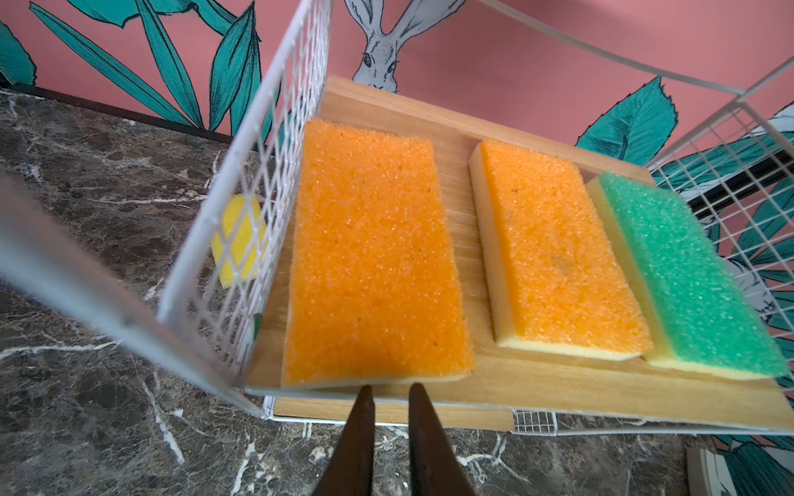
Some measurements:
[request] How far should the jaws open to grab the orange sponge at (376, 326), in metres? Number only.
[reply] 0.066
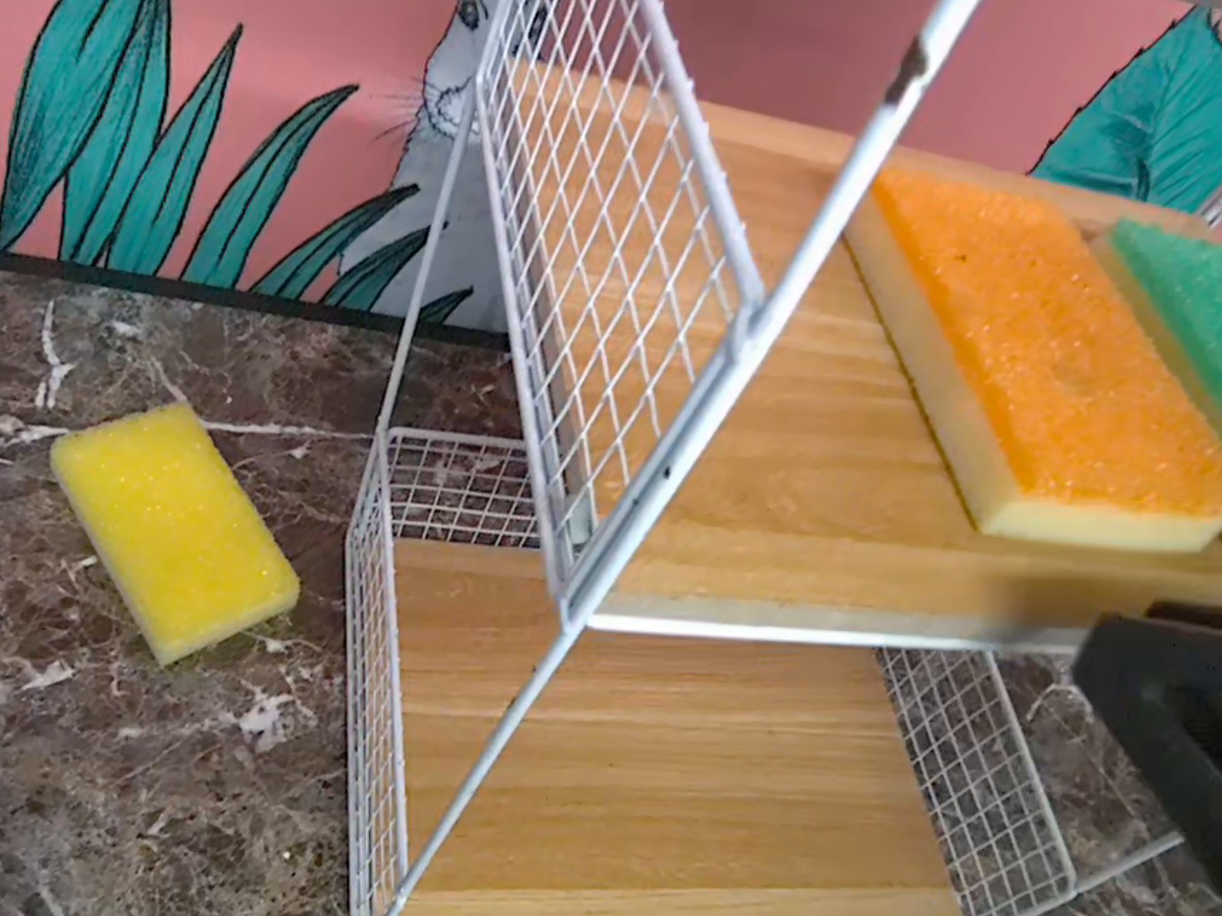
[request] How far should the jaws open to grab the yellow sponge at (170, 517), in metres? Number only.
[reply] 0.069
